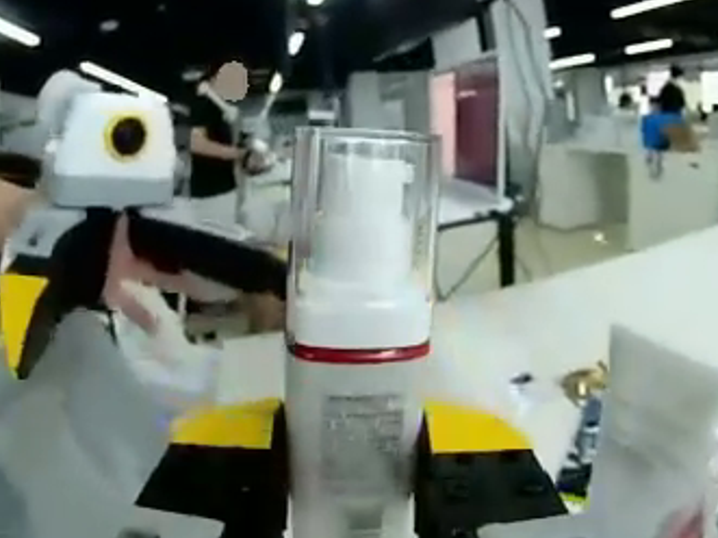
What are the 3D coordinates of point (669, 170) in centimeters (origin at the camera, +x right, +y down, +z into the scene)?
(188.3, -51.6, 227.3)

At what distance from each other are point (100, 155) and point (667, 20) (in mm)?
6054

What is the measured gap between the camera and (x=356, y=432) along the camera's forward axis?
3.50 inches

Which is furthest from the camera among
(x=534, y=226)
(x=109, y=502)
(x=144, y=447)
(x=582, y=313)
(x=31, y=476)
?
(x=534, y=226)

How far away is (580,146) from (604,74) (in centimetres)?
225.4

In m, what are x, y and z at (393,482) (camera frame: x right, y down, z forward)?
(0.007, 0.047, 0.093)

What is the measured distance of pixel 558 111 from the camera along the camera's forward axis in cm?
388.3

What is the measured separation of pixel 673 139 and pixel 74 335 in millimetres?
3197

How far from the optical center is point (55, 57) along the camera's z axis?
4.253m

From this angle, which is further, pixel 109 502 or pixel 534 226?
pixel 534 226

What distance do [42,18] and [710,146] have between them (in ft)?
19.536

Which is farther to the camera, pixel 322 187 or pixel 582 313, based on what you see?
pixel 582 313

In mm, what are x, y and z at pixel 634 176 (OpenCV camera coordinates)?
(1827, -540, 2600)

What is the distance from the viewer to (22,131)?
4382mm

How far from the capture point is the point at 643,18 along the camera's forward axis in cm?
415.5

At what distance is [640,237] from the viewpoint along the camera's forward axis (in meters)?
2.645

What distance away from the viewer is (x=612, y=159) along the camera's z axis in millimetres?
3166

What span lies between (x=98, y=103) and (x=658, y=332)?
1.980ft

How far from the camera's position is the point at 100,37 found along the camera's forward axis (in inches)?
169.87

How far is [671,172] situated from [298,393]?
294.2cm

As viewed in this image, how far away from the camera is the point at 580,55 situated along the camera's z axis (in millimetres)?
4782

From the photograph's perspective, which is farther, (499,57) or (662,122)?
(662,122)

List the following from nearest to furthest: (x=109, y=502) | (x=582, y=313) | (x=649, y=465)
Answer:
(x=649, y=465) → (x=109, y=502) → (x=582, y=313)
